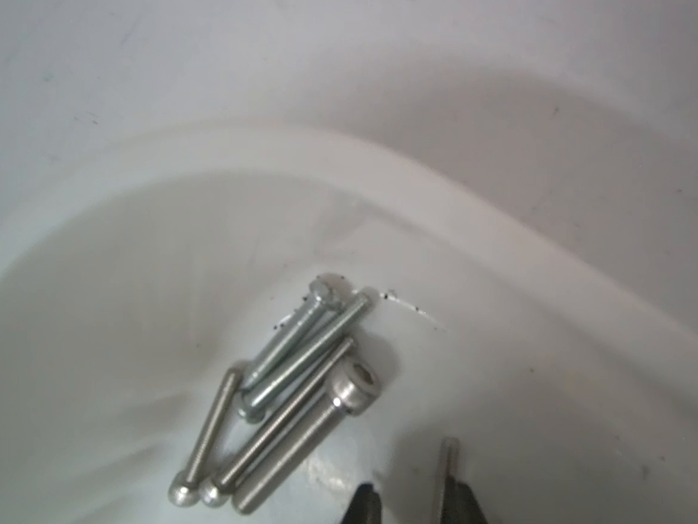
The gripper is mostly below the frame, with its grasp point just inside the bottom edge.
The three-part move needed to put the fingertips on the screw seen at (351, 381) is 1.4 cm left, 1.9 cm up and 1.8 cm forward.
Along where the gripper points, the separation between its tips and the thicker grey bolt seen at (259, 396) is 2.0 cm.
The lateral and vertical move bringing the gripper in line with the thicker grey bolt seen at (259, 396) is 3.9 cm left and 1.3 cm up.
